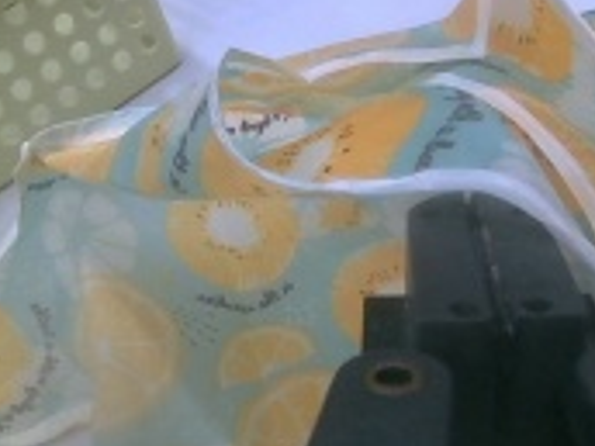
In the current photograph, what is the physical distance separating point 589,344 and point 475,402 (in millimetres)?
14

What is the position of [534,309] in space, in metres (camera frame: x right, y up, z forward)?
(0.026, -0.010, 0.080)

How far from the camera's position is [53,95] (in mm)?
352

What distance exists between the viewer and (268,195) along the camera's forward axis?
0.17 meters

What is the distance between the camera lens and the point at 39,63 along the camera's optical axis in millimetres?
340

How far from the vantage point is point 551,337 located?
0.251 feet

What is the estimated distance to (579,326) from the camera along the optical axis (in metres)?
0.08

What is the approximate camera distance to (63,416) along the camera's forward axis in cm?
25.7

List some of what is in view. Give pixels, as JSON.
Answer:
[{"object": "bag", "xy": [361, 122]}]

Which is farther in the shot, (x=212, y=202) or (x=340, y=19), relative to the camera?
(x=340, y=19)

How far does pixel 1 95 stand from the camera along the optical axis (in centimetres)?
33.7

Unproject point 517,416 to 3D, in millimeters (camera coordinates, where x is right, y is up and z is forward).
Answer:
(23, -21, 78)

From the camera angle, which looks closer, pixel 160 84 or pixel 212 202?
pixel 212 202

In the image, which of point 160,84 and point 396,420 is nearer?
point 396,420

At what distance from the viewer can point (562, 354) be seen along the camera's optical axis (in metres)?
0.08

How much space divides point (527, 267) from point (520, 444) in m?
0.02

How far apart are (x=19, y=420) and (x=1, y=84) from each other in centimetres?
14.8
